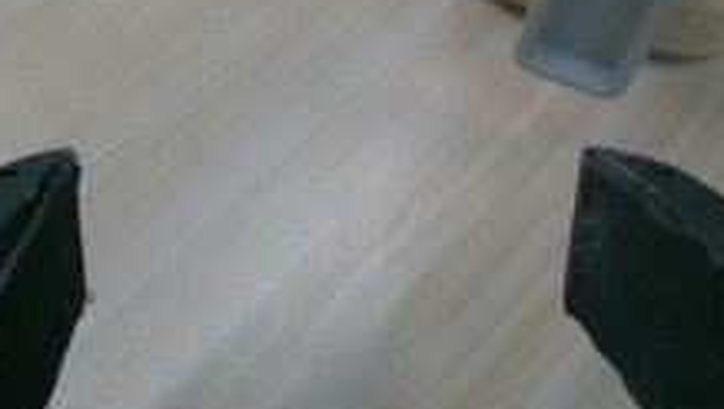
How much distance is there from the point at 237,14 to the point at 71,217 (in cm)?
10.8

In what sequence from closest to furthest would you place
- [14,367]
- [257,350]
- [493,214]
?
[14,367] → [257,350] → [493,214]

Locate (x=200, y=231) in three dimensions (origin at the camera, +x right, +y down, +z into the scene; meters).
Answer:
(-0.034, 0.006, 0.150)

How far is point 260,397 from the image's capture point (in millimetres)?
135

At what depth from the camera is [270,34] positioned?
0.590 ft

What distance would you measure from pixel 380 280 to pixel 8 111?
9.4cm

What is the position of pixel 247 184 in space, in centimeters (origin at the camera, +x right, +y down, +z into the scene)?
(-2.5, -0.4, 15.7)

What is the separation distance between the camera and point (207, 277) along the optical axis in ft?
0.476

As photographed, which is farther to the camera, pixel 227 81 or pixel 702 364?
pixel 227 81

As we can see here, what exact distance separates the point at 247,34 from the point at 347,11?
0.089 feet

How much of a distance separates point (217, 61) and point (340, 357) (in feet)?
0.258

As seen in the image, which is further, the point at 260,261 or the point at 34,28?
the point at 34,28

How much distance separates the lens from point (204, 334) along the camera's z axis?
0.139m

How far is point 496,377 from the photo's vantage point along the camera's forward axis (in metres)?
0.142

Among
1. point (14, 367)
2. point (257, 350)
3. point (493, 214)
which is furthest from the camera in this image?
point (493, 214)

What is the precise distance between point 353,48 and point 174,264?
2.83 inches

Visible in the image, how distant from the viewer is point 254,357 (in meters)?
0.138

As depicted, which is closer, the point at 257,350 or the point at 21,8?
the point at 257,350

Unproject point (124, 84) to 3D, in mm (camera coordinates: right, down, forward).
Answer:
(-57, -29, 167)

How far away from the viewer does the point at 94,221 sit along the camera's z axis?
149mm

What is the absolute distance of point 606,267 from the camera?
0.096 m

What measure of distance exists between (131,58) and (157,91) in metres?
0.013

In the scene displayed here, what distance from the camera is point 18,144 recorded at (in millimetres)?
155
